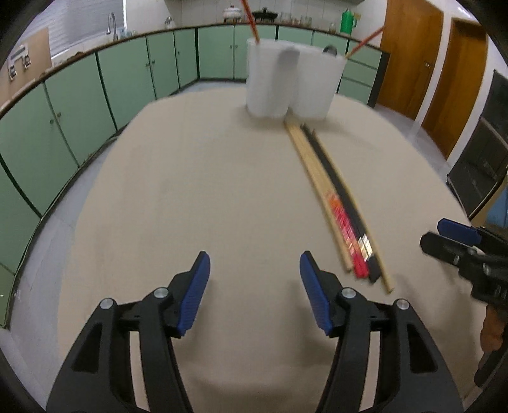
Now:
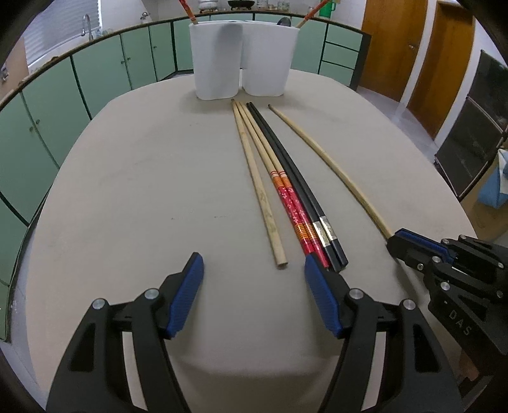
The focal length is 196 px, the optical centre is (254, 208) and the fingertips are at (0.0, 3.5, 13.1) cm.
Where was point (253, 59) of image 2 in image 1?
[302, 83]
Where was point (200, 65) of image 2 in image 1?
[257, 85]
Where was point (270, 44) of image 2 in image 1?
[319, 70]
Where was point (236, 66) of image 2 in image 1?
[290, 89]
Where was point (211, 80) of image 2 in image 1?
[266, 100]
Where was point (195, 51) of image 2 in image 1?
[254, 71]
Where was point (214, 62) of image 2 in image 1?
[271, 83]
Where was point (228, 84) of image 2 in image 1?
[281, 105]
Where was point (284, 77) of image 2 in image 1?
[329, 102]
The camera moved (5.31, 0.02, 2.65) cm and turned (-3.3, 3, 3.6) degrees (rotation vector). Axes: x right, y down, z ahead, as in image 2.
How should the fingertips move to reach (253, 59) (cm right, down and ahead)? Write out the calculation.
In image 1: (302, 83)
Lens distortion: too large to triangulate
Estimated depth ≈ 21.6 cm
Right of the camera ≈ -0.2 cm
Down from the camera ≈ -20.9 cm
Offset = (right, down, depth) - fingertips = (-0.2, -20.9, 21.6) - (0.0, 3.5, 13.1) = (-0.2, -24.4, 8.5) cm
Would closing now pinch that exact spot? no
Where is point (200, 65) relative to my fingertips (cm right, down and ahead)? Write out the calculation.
In image 1: (257, 85)
Lens distortion: too large to triangulate
Estimated depth ≈ 20.4 cm
Right of the camera ≈ -7.3 cm
Down from the camera ≈ -19.3 cm
Offset = (right, down, depth) - fingertips = (-7.3, -19.3, 20.4) - (0.0, 3.5, 13.1) = (-7.3, -22.8, 7.3) cm
Would closing now pinch that exact spot? no
